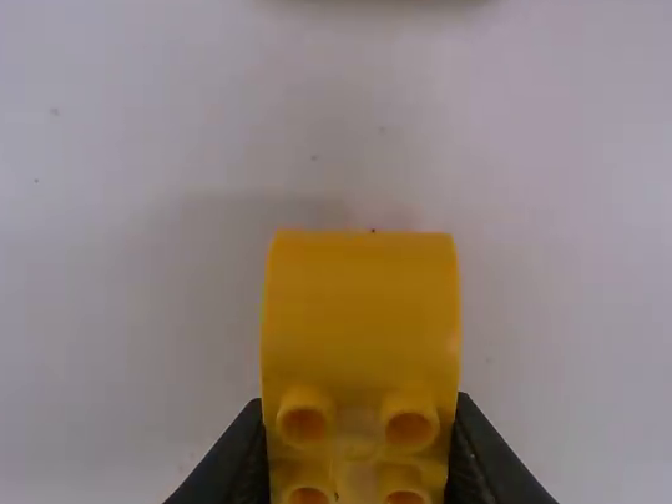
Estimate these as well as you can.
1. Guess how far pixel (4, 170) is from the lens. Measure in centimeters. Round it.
About 11 cm
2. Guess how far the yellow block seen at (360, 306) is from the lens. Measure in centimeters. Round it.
About 8 cm
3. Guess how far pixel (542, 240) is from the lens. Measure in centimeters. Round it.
About 11 cm
